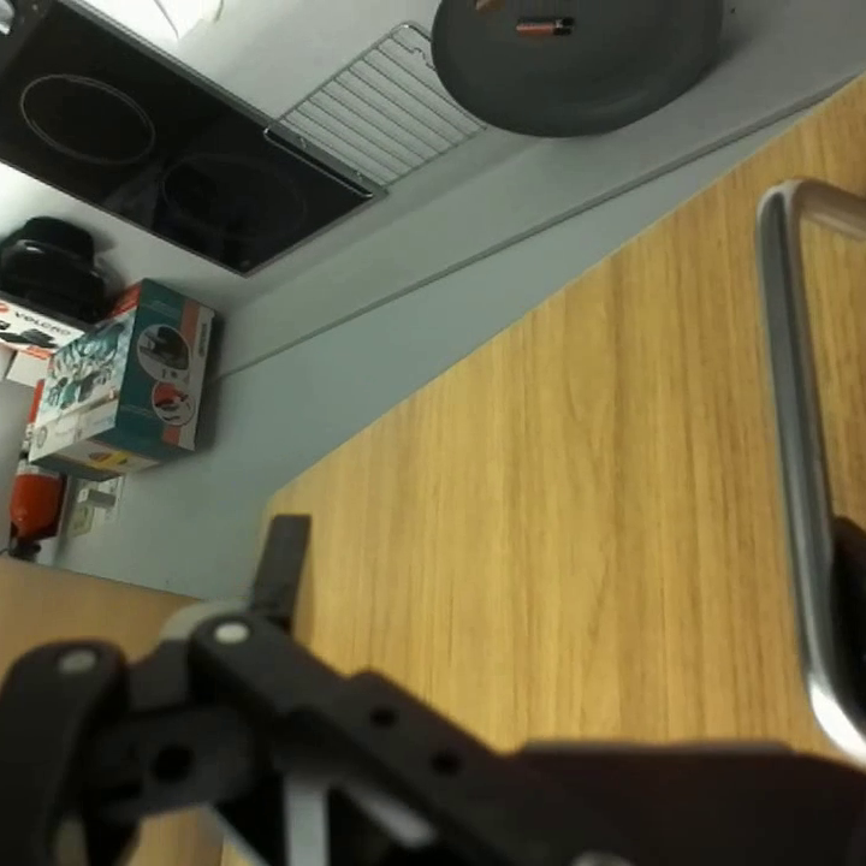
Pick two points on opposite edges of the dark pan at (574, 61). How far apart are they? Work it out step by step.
Real span ≈ 25.5 cm
Edges: (434, 69), (709, 69)
Apparent span = 709 - 434 = 275 px
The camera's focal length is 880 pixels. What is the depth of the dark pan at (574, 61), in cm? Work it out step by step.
Depth = focal length × real span / apparent span = 880 × 25.5 / 275 = 81.6 cm
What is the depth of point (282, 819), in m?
0.10
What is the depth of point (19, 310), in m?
1.32
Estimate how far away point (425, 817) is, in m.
0.08
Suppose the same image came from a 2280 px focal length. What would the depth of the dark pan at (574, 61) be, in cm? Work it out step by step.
Depth = focal length × real span / apparent span = 2280 × 25.5 / 275 = 211.4 cm
